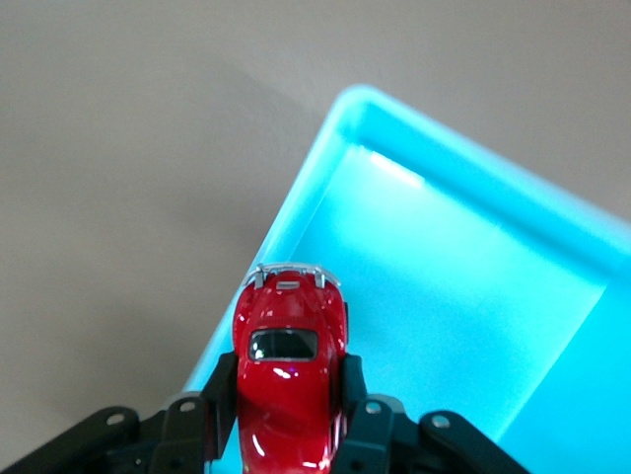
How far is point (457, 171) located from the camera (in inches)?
8.72

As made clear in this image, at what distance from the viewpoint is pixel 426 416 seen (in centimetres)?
11.2

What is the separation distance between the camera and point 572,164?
0.272 m

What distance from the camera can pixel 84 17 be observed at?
0.283 m

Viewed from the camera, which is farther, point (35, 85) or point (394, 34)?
point (35, 85)

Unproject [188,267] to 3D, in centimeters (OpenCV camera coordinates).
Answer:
(-10.3, 2.3, 30.4)

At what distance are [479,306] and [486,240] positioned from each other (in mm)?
51

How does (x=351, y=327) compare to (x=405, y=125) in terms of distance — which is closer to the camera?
(x=405, y=125)

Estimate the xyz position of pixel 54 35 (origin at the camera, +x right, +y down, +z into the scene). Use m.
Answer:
(-0.199, -0.154, 0.286)

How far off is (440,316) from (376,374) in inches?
2.73

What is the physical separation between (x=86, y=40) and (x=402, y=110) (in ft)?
0.798

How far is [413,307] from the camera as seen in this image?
0.969 feet

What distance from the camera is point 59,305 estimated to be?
12.51 inches

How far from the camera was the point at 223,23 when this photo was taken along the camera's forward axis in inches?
10.89

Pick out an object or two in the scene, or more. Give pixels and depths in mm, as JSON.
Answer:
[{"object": "toy", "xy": [286, 381], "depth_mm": 133}]

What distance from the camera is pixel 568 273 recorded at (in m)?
0.282

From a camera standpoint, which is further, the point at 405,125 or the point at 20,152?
the point at 20,152

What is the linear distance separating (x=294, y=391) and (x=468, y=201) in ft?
0.652
